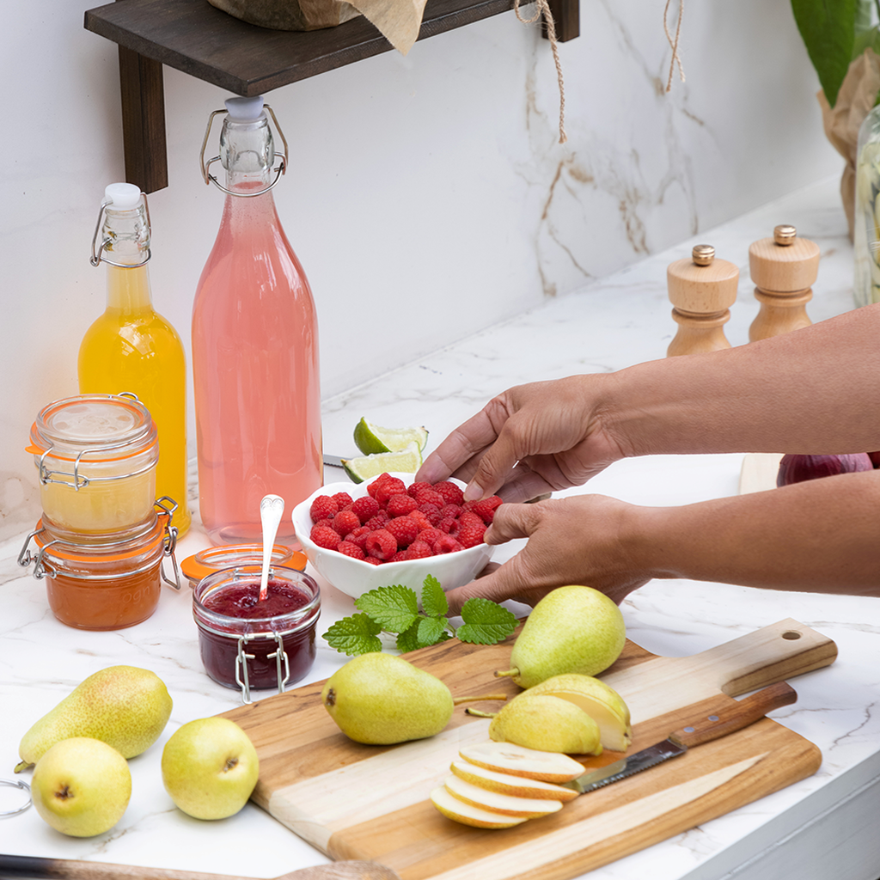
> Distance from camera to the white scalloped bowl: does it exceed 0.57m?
yes
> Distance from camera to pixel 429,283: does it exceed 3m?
no
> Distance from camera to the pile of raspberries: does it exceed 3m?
no
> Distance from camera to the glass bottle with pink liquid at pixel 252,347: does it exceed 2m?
no
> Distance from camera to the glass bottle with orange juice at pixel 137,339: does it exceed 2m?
no
